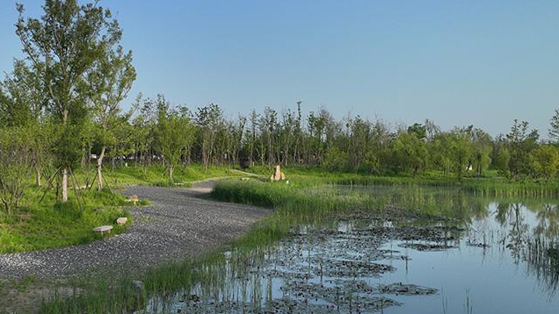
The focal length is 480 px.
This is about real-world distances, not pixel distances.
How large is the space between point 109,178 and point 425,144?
40.6 meters

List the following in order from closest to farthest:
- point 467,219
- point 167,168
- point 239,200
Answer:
point 467,219 → point 239,200 → point 167,168

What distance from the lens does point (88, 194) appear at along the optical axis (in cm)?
2127

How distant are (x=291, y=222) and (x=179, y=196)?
10.7m

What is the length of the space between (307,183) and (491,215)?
1853 cm

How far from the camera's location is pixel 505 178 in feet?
177

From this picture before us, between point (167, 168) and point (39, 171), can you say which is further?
point (167, 168)

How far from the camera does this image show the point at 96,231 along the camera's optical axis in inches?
588

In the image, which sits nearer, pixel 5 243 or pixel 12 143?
pixel 5 243

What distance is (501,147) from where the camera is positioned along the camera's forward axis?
68.9 meters

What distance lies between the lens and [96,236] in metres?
14.5

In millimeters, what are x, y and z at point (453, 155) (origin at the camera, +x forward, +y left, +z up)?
(56750, -19400, 123)

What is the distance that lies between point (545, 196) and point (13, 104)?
3771cm

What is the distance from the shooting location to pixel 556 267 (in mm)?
13811

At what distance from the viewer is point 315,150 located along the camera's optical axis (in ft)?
241

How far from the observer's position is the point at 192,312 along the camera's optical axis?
859cm

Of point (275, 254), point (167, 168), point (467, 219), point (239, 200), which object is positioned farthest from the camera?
point (167, 168)

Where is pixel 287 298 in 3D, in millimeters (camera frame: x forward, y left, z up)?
(9814, -156, -2870)

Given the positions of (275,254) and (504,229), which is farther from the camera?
(504,229)

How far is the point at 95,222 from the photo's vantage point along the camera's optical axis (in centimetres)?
1625

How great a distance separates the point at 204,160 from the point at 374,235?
4083 cm

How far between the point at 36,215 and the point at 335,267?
9903 mm

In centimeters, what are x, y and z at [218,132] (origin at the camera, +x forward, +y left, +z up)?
(6510, 832, 326)
